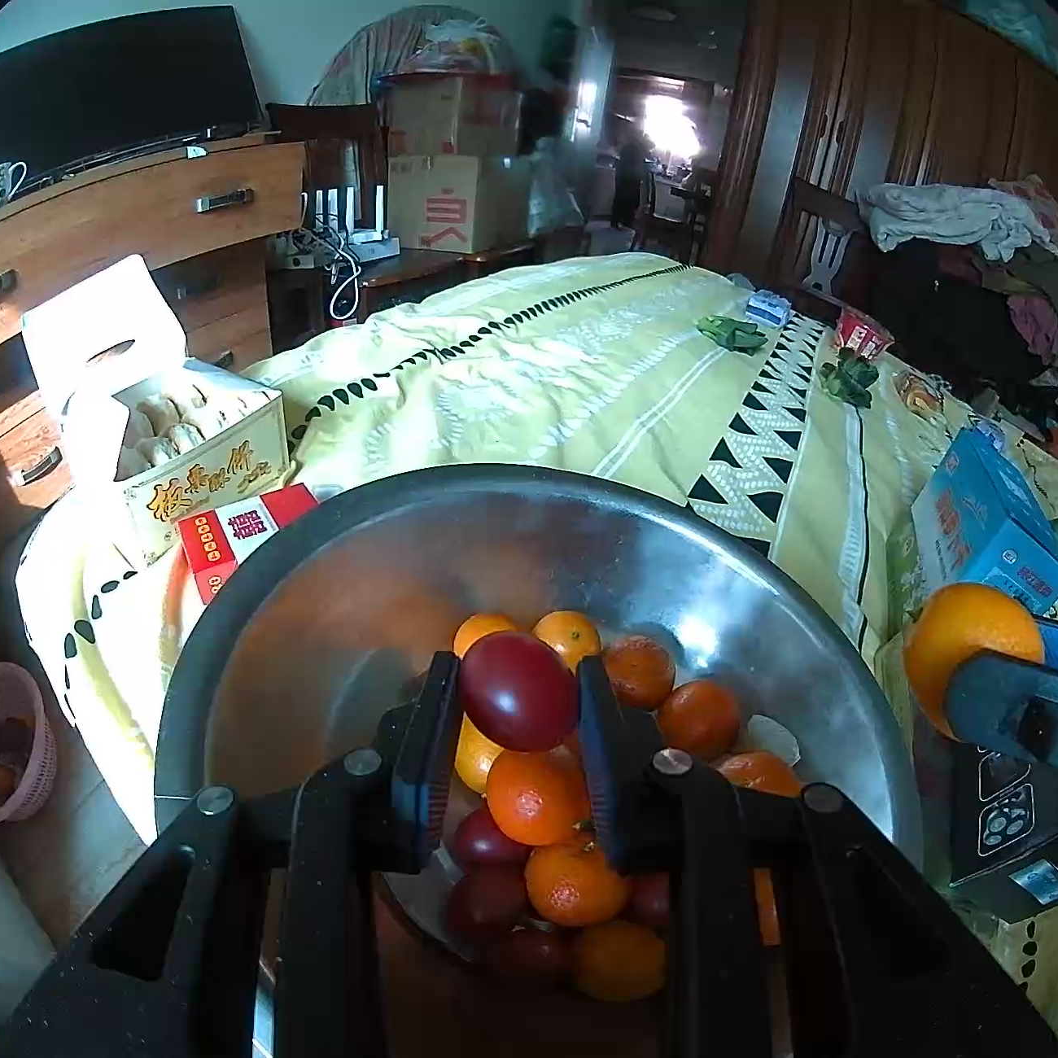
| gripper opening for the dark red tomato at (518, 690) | 2.5cm |
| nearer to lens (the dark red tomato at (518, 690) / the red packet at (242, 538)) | the dark red tomato |
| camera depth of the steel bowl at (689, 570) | 25.5cm |
